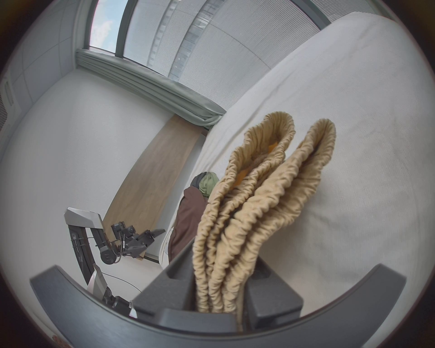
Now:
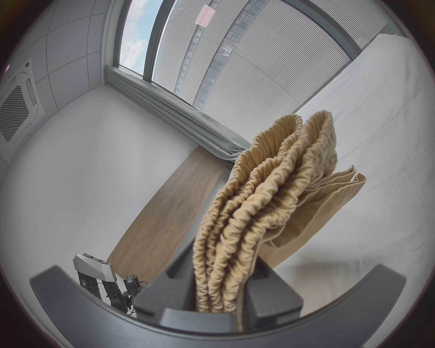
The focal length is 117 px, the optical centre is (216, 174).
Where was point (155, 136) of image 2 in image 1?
[131, 109]
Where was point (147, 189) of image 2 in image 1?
[128, 159]
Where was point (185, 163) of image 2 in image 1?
[162, 131]
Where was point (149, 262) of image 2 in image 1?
[138, 226]
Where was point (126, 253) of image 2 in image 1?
[115, 222]
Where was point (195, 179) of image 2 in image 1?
[173, 145]
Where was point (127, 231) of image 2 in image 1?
[113, 200]
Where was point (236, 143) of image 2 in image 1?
[209, 108]
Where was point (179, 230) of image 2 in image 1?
[161, 192]
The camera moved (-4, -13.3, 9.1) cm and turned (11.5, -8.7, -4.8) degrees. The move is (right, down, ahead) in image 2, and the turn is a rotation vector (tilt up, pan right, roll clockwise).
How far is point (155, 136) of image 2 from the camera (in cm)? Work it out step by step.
In image 1: (131, 109)
Lens distortion: too large to triangulate
Estimated depth ≈ 117.5 cm
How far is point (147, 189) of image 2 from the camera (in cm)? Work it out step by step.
In image 1: (128, 159)
Lens distortion: too large to triangulate
Estimated depth ≈ 91.4 cm
